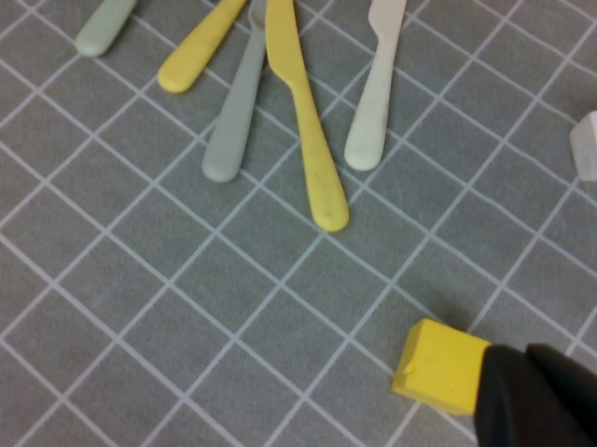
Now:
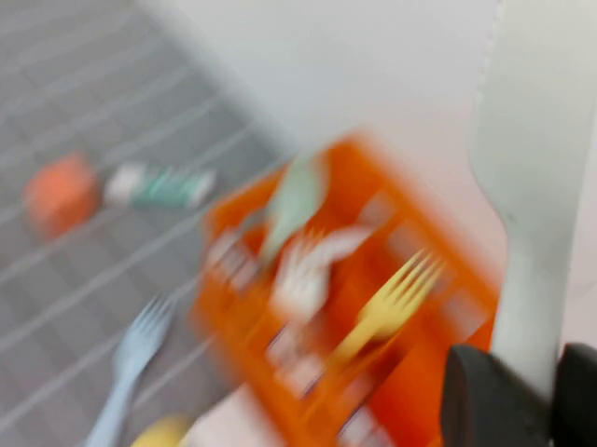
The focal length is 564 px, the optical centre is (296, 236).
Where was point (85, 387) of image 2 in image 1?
out of view
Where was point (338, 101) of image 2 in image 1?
out of view
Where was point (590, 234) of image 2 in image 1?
out of view
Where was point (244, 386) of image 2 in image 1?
out of view
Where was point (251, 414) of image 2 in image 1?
out of view
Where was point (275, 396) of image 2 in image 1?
out of view
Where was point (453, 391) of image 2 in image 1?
on the gripper
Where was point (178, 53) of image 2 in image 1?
out of view
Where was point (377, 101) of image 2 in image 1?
out of view
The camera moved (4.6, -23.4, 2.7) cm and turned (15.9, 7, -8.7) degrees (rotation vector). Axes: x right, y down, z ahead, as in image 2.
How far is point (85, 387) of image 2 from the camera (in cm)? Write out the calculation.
In image 1: out of view, so can't triangulate
Depth: about 40.5 cm
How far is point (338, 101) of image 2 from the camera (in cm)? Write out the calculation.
In image 1: out of view, so can't triangulate
Depth: about 49.7 cm
